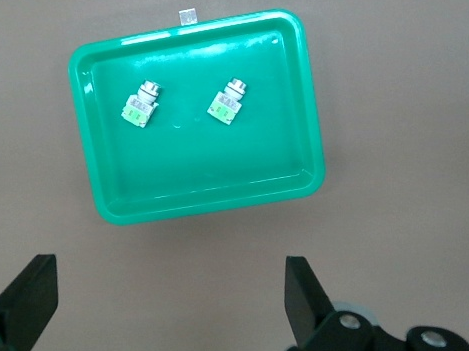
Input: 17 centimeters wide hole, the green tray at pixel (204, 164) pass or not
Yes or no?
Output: no
